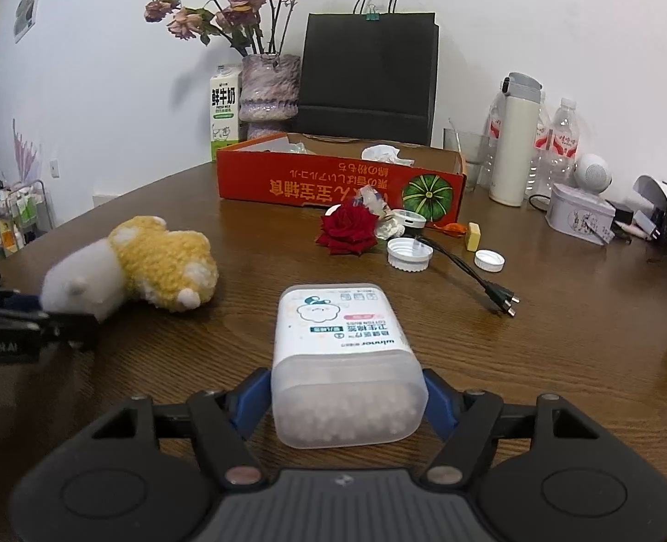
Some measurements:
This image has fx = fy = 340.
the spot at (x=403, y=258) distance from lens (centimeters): 29.2
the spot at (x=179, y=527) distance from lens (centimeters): 3.8
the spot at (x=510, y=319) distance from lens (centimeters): 23.7
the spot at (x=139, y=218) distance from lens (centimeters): 23.0
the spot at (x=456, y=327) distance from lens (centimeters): 22.8
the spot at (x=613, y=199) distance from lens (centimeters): 54.4
